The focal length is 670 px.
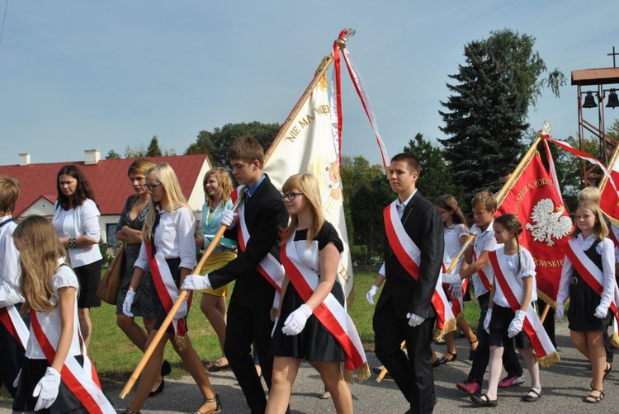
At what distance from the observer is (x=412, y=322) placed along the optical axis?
4.73 metres

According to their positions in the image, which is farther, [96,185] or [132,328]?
[96,185]

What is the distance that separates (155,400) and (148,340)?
3.26ft

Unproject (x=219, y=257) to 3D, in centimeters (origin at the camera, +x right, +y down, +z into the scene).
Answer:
(-87, 49, 647)

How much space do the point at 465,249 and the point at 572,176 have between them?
2762 cm

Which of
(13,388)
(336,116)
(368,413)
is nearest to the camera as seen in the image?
(13,388)

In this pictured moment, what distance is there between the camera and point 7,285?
14.5 feet

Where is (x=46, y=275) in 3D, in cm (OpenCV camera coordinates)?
(-149, 39, 381)

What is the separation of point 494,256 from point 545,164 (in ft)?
8.24

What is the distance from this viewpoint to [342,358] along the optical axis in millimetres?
4375

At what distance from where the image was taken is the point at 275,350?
4305 millimetres

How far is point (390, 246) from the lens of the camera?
5.08 metres

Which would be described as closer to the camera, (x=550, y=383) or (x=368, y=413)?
(x=368, y=413)

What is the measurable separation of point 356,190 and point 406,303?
27612mm

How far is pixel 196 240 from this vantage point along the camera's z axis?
607 centimetres

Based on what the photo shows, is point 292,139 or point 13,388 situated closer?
point 13,388

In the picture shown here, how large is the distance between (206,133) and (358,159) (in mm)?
25558

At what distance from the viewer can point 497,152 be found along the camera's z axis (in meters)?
30.0

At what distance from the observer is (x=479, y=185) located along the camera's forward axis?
98.6ft

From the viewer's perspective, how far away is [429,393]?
487 cm

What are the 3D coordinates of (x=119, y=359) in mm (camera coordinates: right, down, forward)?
(-2232, 1796, 7859)

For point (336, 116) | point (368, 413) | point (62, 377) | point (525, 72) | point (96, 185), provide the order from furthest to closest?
point (96, 185), point (525, 72), point (336, 116), point (368, 413), point (62, 377)

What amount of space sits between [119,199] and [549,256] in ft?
133
